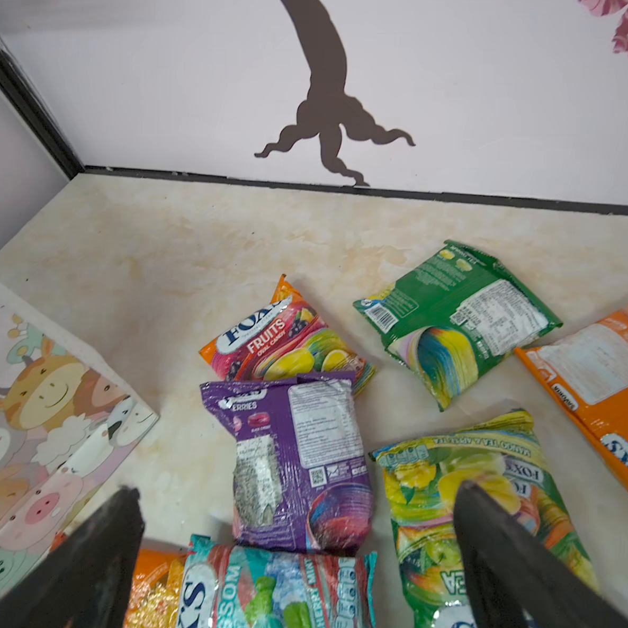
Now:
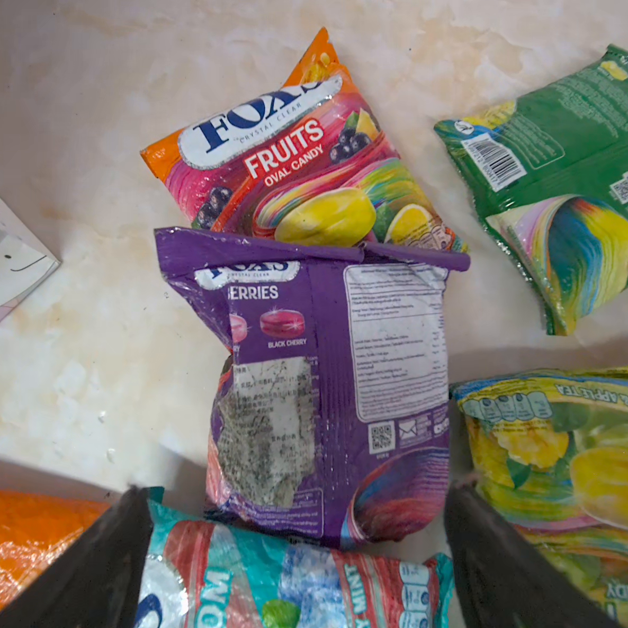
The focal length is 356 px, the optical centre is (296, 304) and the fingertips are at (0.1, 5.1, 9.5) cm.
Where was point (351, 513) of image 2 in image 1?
[309, 529]
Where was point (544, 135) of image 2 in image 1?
[407, 298]
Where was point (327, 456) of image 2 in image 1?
[288, 490]
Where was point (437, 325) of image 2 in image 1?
[344, 410]
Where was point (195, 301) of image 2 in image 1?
[219, 416]
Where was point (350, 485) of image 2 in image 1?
[304, 508]
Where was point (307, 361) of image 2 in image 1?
[271, 437]
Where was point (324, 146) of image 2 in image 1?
[285, 330]
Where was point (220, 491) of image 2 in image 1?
[238, 529]
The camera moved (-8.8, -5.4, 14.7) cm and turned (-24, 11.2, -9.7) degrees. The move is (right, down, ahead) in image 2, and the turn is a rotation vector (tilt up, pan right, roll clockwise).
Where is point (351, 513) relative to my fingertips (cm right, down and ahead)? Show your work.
Match in image 1: (309, 529)
Lens distortion: small
With the camera's turn undone = (309, 529) rotated by (24, -11.2, 9.7) degrees = (220, 352)
Shift in y = 352 - 513 = -161 px
Pixels from centre = 352 - 304 = 48 px
Depth = (focal length * move down - pixels from centre * move ahead) / shift = (356 * (-5.4) - 48 * 14.7) / (-161) = (-1922.4 - 705.6) / (-161) = -2628 / (-161) = 16.3 cm
Right of the camera ~ 2.5 cm
Down from the camera ~ 8.9 cm
Offset = (right, down, depth) - fingertips = (2.5, 8.9, 16.3) - (0.1, 5.1, 9.5) = (2.4, 3.8, 6.8) cm
Would closing now pinch that exact spot? no
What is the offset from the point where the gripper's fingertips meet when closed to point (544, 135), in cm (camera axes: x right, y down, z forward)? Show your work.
Match in image 1: (407, 298)
Lens distortion: small
With the camera's turn undone = (407, 298) rotated by (24, -11.2, 9.7) degrees = (353, 157)
Shift in x = 353 - 544 = -191 px
Pixels from centre = 353 - 296 = 57 px
Depth = (focal length * move right - pixels from centre * move ahead) / shift = (356 * (-8.8) - 57 * 14.7) / (-191) = (-3132.8 - 837.9) / (-191) = -3970.7 / (-191) = 20.8 cm
Right of the camera ~ 14.5 cm
Down from the camera ~ -9.2 cm
Offset = (right, down, depth) - fingertips = (14.5, -9.2, 20.8) - (0.1, 5.1, 9.5) = (14.4, -14.3, 11.3) cm
Would closing now pinch that exact spot? no
